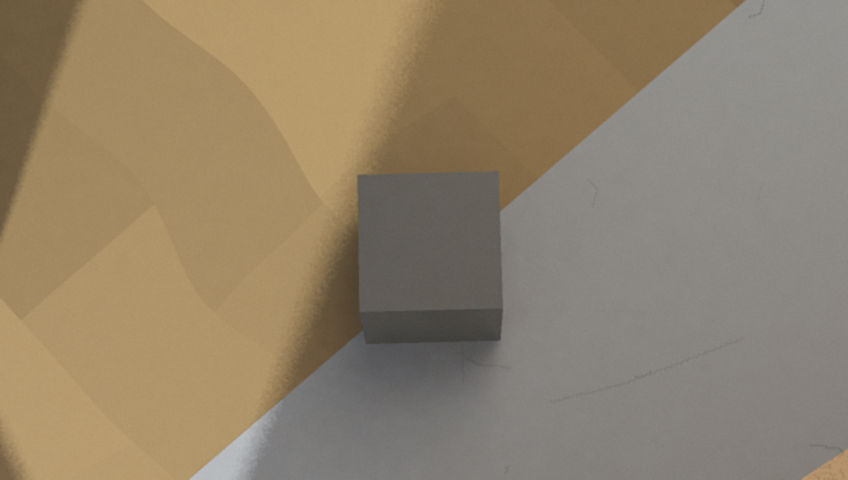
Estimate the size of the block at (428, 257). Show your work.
True size ≈ 4.0 cm
Endpoints: (359, 259), (500, 255)
Apparent size = √((500 − 359)² + (259 − 255)²) = 141 px
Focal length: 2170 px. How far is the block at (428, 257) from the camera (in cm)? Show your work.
Depth = focal length × true size / apparent size = 2170 × 4.0 / 141 = 61.6 cm
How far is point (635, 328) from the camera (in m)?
0.65
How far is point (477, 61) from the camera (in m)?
0.67
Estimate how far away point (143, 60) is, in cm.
67.3
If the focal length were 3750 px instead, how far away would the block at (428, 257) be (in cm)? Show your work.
Depth = focal length × true size / apparent size = 3750 × 4.0 / 141 = 106.4 cm
